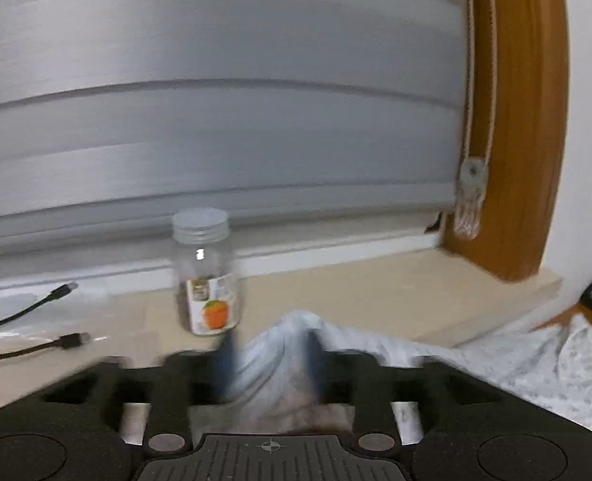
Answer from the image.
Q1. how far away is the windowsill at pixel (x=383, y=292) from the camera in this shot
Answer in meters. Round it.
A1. approximately 0.32 m

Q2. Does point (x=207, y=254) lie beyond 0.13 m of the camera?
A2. yes

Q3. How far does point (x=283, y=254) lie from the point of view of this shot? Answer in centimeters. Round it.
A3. approximately 34 cm

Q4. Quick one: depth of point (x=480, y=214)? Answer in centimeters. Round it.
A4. approximately 36 cm

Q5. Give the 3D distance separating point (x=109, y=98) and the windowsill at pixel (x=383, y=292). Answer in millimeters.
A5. approximately 282 mm

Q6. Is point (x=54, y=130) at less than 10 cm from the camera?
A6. no

